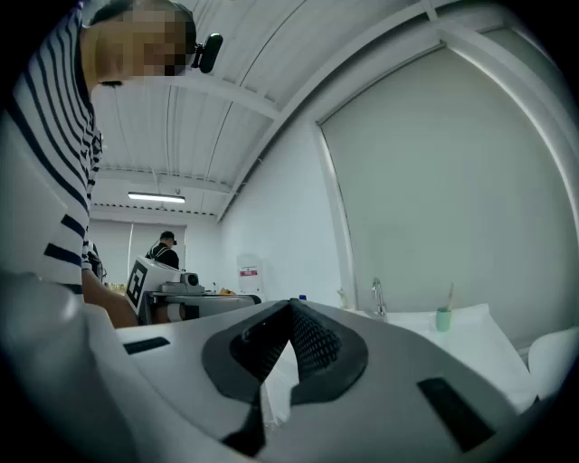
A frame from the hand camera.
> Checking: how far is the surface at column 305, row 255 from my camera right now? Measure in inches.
Roughly 41.5 in.
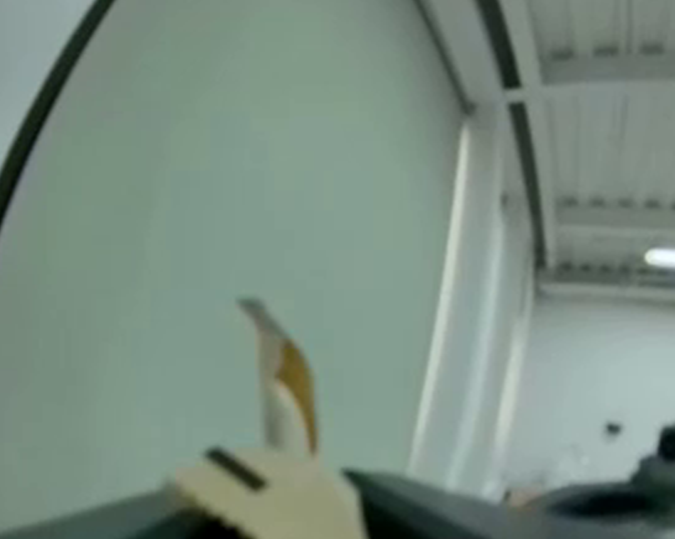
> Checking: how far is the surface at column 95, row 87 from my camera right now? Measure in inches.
Roughly 14.7 in.
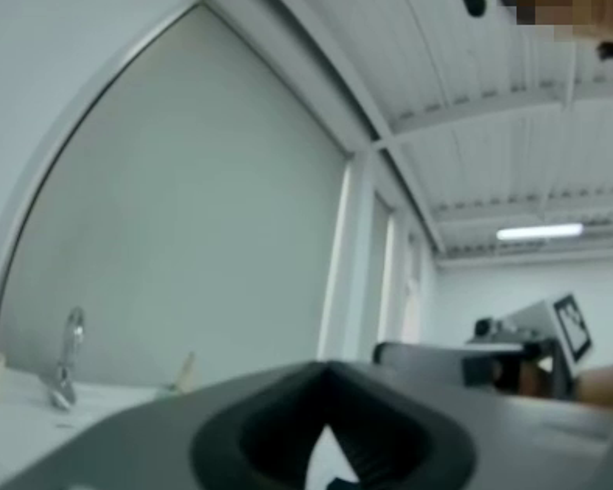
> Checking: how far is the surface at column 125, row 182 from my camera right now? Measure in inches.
Roughly 27.0 in.
